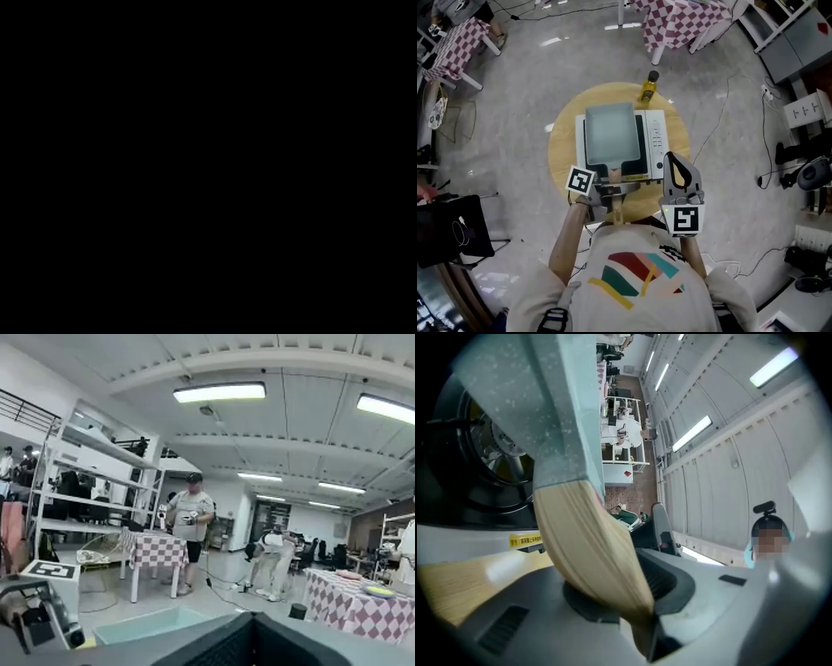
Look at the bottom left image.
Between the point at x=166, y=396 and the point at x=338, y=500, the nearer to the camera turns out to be the point at x=166, y=396.
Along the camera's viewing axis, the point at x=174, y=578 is 2.17 m out.
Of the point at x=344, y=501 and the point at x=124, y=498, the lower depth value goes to the point at x=344, y=501.
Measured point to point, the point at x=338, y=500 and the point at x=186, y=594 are 5.14 m apart.
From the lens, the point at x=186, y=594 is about 2.36 m away.
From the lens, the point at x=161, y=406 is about 3.29 m away.
